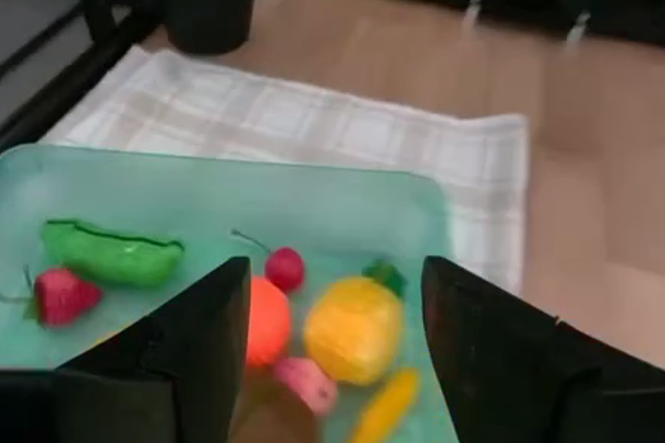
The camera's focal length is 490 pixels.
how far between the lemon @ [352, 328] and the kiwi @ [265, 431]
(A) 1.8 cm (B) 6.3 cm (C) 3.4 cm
B

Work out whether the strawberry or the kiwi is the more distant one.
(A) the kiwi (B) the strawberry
B

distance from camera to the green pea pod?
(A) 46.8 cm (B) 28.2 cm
B

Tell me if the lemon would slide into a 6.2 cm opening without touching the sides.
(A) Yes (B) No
A

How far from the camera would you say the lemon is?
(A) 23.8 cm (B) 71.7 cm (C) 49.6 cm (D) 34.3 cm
A

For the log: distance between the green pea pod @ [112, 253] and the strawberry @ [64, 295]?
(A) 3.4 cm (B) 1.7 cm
A

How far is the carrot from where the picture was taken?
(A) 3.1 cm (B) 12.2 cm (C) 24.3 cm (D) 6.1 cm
C

